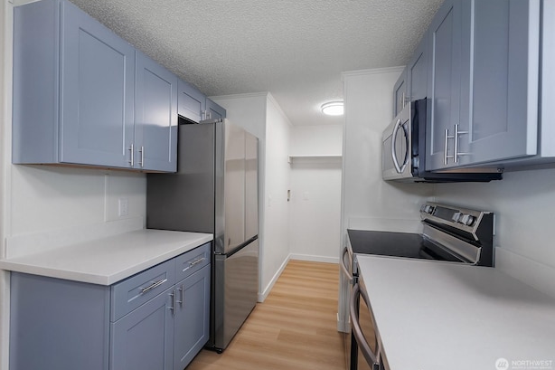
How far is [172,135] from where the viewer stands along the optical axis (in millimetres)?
1846

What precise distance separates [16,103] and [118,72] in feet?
1.61

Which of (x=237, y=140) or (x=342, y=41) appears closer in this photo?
(x=342, y=41)

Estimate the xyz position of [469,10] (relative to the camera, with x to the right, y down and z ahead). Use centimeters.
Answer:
(69, -63, 88)

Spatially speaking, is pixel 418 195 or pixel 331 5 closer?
pixel 331 5

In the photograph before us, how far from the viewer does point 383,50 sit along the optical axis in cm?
178

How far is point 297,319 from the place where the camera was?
7.46ft

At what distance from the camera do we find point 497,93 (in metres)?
0.73

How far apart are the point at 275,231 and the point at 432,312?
2.41 m

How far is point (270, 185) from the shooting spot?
286cm

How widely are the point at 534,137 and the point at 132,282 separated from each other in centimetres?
154

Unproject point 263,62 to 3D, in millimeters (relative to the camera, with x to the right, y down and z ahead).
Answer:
(-119, -1009, 1974)

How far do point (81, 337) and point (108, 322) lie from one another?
0.57ft

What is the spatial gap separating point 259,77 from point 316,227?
2660mm

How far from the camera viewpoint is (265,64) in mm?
2003

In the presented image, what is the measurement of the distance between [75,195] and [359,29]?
2.09m

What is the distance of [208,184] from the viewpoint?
184cm

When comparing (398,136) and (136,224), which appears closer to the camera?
(398,136)

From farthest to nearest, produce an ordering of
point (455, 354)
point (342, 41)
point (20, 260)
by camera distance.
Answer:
point (342, 41) → point (20, 260) → point (455, 354)

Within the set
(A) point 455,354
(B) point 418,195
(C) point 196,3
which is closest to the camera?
(A) point 455,354

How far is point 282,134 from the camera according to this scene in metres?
3.36

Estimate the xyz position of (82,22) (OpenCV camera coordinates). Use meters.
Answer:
(-0.97, -0.81, 1.17)

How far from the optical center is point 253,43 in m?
1.71
